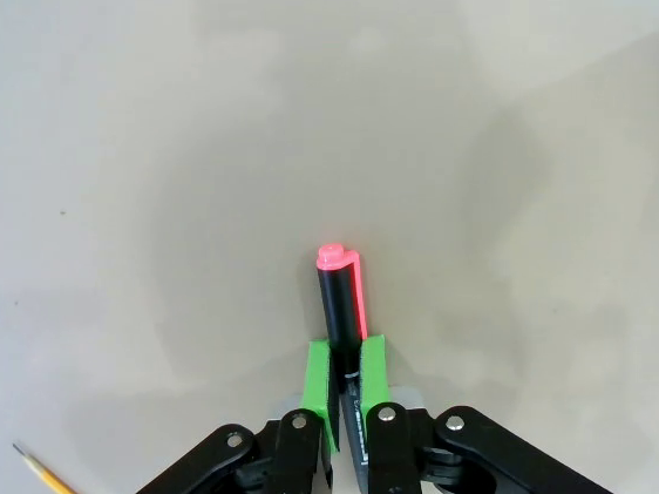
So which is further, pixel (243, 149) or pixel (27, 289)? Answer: Pixel (27, 289)
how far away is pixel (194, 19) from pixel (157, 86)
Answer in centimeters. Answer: Approximately 2.4 cm
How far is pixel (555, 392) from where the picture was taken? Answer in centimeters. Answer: Approximately 17.0 cm
